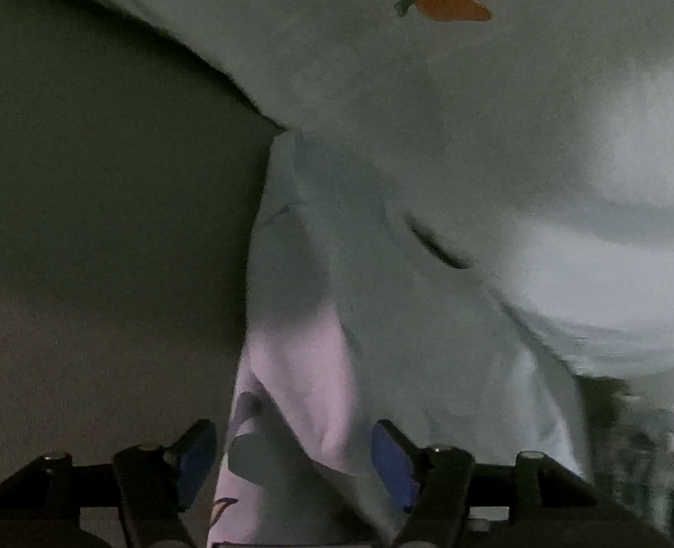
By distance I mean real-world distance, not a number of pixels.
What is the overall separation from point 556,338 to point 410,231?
0.328 metres

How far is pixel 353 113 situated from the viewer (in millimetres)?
315

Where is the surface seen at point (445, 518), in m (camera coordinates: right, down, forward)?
(0.021, 0.044, 0.066)

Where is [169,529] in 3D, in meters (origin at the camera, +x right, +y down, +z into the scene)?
(-0.028, 0.043, 0.058)

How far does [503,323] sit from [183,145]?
382 millimetres

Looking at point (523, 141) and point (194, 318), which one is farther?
point (523, 141)

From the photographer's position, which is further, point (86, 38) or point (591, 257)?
point (591, 257)

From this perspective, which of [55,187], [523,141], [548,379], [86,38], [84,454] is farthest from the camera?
[548,379]

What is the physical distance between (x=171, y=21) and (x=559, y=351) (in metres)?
0.631

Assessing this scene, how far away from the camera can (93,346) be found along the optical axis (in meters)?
0.145

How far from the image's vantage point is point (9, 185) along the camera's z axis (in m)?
0.143

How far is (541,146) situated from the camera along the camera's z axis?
31.8 centimetres

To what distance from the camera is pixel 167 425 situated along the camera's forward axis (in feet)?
0.502

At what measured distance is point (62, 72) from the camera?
0.614 ft

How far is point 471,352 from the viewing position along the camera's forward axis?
14.55 inches

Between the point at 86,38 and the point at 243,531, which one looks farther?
the point at 86,38

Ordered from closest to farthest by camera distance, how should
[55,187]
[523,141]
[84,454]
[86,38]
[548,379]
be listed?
[84,454] < [55,187] < [86,38] < [523,141] < [548,379]

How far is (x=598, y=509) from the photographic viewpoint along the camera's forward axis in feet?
0.211

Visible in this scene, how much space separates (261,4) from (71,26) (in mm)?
130

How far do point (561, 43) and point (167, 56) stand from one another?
0.937 ft

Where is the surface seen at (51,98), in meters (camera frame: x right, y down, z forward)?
(-0.149, -0.102, 0.176)

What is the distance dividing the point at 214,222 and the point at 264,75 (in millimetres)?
136

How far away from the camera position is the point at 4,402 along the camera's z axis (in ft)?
0.358
